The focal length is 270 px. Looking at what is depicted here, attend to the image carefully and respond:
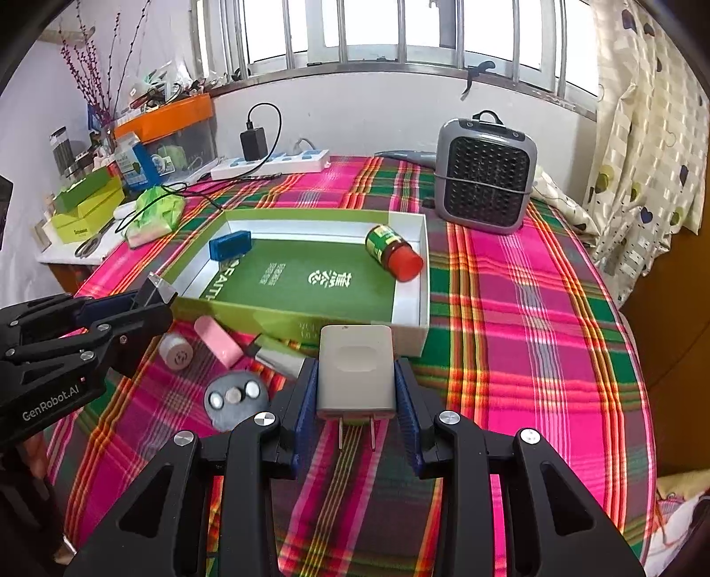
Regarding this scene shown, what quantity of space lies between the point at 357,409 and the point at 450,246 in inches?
9.27

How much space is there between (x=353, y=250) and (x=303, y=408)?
0.213 meters

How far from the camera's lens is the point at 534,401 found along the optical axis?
156 mm

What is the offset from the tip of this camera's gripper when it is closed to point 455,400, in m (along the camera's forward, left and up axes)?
(0.037, -0.068, -0.032)

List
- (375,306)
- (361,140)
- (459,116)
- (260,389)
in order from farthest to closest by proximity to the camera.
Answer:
(361,140) > (459,116) > (375,306) > (260,389)

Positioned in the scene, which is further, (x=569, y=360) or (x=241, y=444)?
(x=569, y=360)

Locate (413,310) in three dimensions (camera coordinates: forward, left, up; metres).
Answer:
(0.221, -0.050, -0.010)

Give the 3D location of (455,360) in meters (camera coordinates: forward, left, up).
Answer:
(0.187, -0.075, -0.046)

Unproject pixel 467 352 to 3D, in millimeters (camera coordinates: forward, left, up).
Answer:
(190, -86, -41)

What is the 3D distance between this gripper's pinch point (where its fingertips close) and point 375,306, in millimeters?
103

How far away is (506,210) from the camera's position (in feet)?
0.874

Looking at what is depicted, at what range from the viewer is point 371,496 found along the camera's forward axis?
12.7 cm

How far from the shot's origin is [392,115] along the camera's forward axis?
54.6 centimetres

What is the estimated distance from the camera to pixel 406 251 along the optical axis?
0.229m

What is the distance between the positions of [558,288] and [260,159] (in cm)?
55.0

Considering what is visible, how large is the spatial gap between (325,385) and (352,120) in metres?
0.664

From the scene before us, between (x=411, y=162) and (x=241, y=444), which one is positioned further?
(x=411, y=162)

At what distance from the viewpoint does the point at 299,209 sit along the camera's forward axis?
0.934 ft

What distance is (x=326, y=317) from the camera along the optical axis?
0.177 m

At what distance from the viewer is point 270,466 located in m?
0.066

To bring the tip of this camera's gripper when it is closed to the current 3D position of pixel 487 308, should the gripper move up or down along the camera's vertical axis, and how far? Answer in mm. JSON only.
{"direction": "up", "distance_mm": 28}

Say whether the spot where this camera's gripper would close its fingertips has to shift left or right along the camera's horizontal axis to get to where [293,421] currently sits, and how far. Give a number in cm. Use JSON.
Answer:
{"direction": "left", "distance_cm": 1.9}

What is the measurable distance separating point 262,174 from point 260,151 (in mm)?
55

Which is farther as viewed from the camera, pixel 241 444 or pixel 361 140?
pixel 361 140

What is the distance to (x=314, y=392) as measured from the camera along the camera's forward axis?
0.332ft

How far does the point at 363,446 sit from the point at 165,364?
17.8 cm

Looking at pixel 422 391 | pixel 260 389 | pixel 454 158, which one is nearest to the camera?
pixel 422 391
